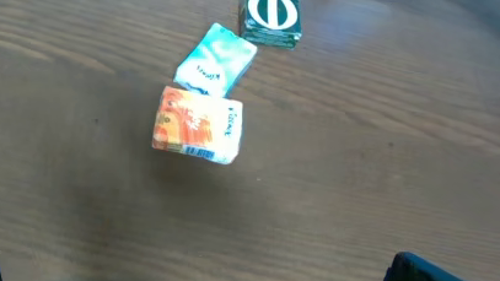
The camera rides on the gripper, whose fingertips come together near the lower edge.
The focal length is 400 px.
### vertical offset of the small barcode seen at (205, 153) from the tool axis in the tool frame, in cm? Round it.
Down by 9 centimeters.

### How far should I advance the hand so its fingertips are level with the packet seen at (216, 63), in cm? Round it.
30 centimeters.

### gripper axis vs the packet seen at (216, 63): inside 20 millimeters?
No.

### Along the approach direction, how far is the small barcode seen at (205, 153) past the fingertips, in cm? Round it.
23 centimeters.

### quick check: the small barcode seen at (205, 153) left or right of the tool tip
Right.

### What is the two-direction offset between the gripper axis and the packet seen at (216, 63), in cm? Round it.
Right by 2 centimeters; down by 3 centimeters.

